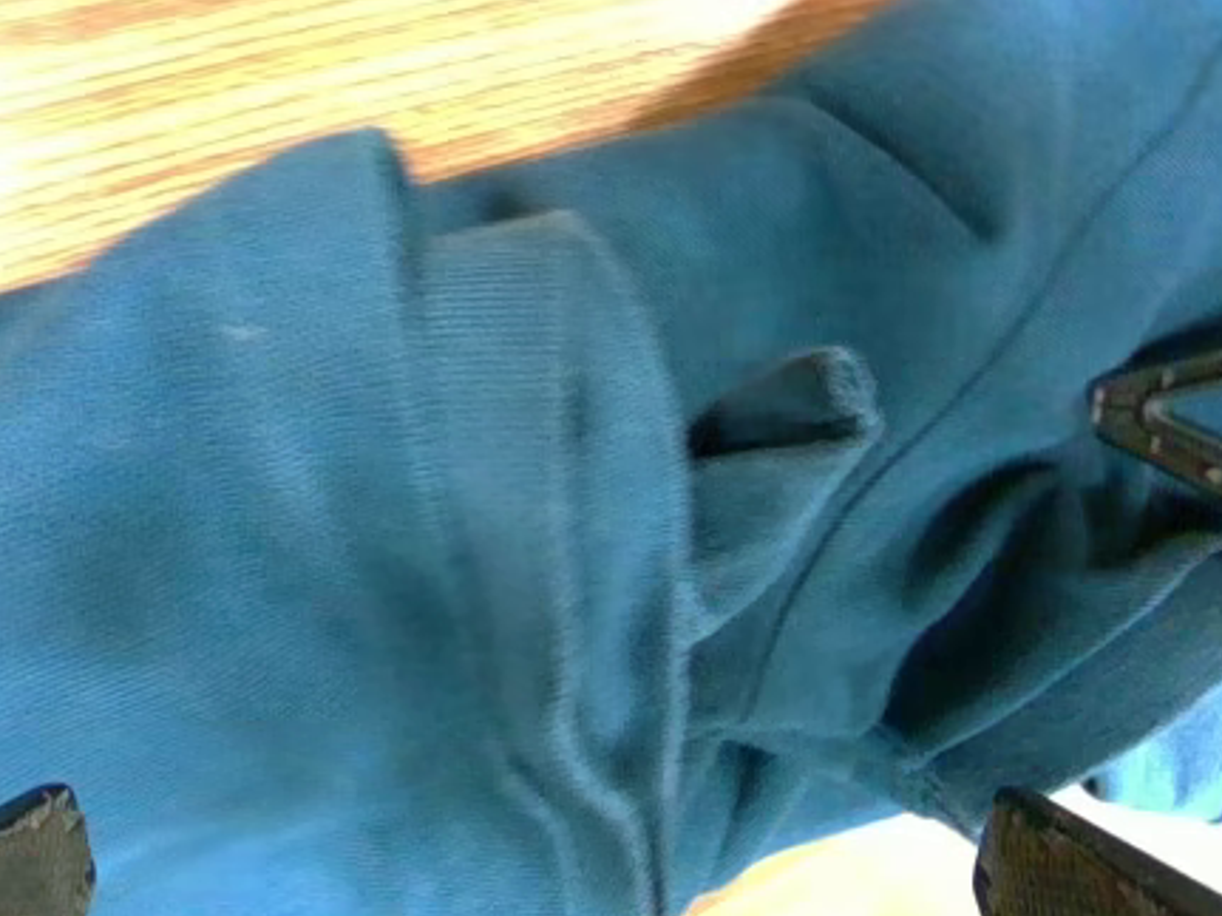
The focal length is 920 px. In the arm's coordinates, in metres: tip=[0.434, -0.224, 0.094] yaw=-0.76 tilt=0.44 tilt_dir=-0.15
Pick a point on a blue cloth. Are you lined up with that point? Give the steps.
Blue cloth: at (435, 588)
Where the gripper would land: (353, 570)
Offset right in the image ≈ 0.004 m
Offset up in the image ≈ 0.011 m
Image right, in the arm's axes = (cos(yaw), sin(yaw)) = (cos(-0.76), sin(-0.76)) = (0.725, -0.689)
Image up, in the arm's axes = (-sin(yaw), cos(yaw)) = (0.689, 0.725)
Move = offset right × image right + offset up × image up = 0.004 × (0.725, -0.689) + 0.011 × (0.689, 0.725) = (0.010, 0.005) m
Goal = tip + move = (0.434, -0.224) + (0.010, 0.005) = (0.444, -0.219) m
Length of the move = √(0.010² + 0.005²) = 0.011 m
Lined up (within 0.02 m)? 0.011 < 0.02, so yes
